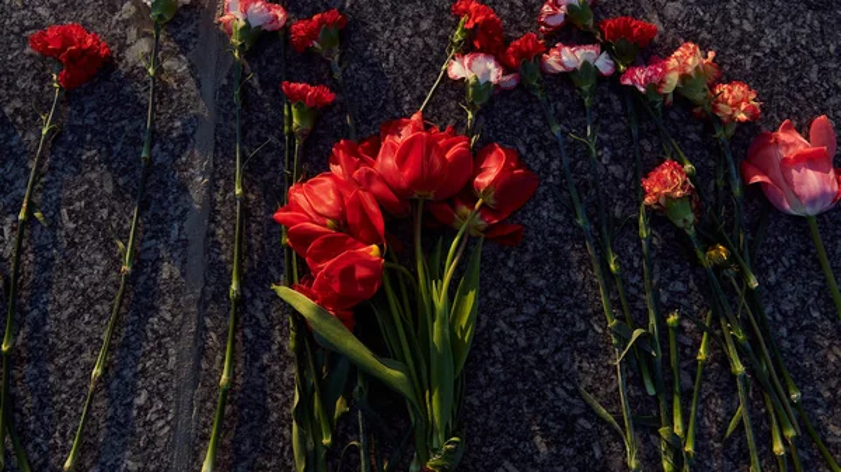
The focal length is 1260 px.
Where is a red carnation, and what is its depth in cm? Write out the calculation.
Position in the image: (72, 52)
Endpoints: (35, 32), (101, 66)
Apparent span = sqrt((101 - 35)**2 + (66 - 32)**2) = 74 px
Actual span ~ 6.3 cm
Distance from the camera = focal length * actual span / apparent span = 1260 * 6.3 / 74 = 107.3 cm
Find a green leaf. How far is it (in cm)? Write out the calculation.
Position in the image: (349, 345)
Endpoints: (274, 286), (418, 402)
Apparent span = sqrt((418 - 274)**2 + (402 - 286)**2) = 185 px
Actual span ~ 14.3 cm
Distance from the camera = focal length * actual span / apparent span = 1260 * 14.3 / 185 = 97.4 cm
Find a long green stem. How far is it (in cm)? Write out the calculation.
Position in the image: (697, 388)
Endpoints: (688, 460), (711, 310)
Apparent span = sqrt((711 - 688)**2 + (460 - 310)**2) = 152 px
Actual span ~ 12.1 cm
Distance from the camera = focal length * actual span / apparent span = 1260 * 12.1 / 152 = 100.3 cm
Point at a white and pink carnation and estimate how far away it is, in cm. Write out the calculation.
Position in the image: (576, 59)
Endpoints: (543, 59), (611, 59)
Apparent span = 611 - 543 = 68 px
Actual span ~ 5.7 cm
Distance from the camera = focal length * actual span / apparent span = 1260 * 5.7 / 68 = 105.6 cm
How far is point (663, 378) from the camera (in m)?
1.008
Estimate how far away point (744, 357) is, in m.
1.008
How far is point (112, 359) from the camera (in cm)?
102.8
